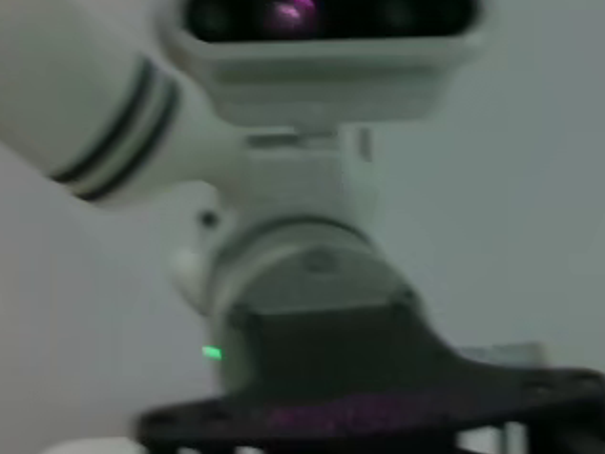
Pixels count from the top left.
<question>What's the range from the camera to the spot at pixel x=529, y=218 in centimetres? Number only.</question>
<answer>75.9</answer>
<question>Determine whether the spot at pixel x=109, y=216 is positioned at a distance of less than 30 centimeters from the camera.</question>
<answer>no</answer>
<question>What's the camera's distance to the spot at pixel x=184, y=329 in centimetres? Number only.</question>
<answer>78.6</answer>
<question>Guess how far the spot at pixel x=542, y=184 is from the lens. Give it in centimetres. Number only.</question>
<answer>75.2</answer>
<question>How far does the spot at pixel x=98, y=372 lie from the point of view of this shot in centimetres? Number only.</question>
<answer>79.8</answer>
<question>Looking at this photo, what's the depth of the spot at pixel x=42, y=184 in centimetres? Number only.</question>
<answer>76.0</answer>
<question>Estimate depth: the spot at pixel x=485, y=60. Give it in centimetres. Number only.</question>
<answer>72.9</answer>
